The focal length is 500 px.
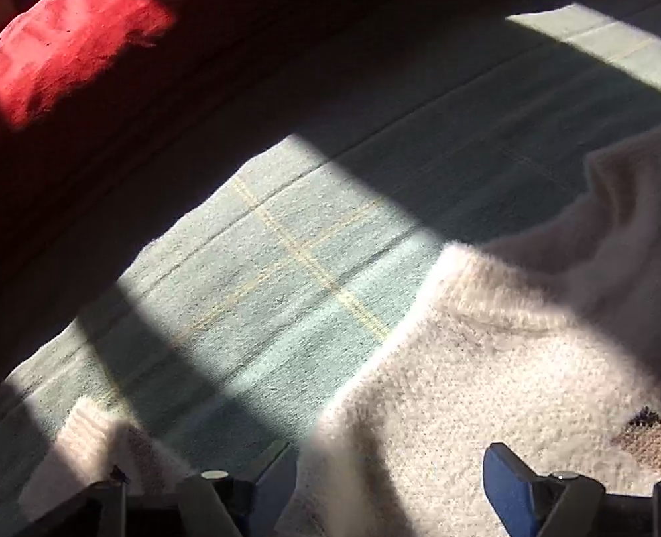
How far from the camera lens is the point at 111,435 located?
0.933 feet

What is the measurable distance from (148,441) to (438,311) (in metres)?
0.194

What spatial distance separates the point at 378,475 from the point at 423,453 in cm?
2.5

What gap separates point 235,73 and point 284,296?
266mm

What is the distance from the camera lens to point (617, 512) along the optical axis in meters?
0.076

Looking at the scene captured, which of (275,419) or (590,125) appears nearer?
(275,419)

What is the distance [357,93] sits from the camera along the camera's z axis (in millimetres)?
411

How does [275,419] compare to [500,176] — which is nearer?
[275,419]

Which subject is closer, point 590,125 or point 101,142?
point 590,125

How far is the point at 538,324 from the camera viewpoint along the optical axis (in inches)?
9.55

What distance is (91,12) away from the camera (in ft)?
1.465

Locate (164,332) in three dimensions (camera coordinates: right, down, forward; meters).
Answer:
(-0.116, 0.041, 0.327)

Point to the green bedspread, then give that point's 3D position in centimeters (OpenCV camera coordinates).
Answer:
(276, 258), at (-3.7, -0.7, 33.3)

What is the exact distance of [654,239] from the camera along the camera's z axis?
245 millimetres

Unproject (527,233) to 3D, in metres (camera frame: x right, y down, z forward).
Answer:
(0.113, -0.023, 0.270)

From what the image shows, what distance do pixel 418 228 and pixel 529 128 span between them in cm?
12.4

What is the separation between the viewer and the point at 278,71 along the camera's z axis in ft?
1.523

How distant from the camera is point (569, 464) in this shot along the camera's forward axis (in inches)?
7.88
